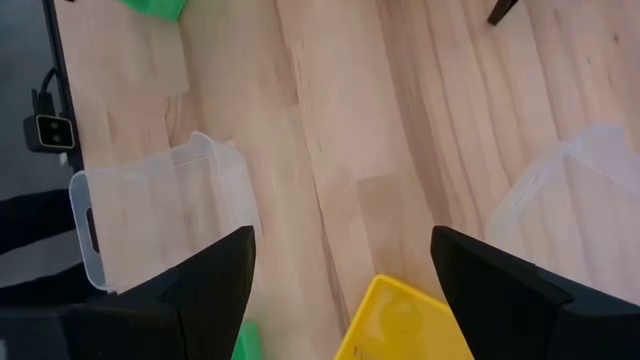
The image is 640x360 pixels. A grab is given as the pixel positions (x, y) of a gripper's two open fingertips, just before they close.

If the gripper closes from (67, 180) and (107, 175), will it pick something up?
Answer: No

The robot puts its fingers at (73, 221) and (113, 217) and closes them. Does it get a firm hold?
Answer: Yes

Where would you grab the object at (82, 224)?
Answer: [[68, 238], [114, 213]]

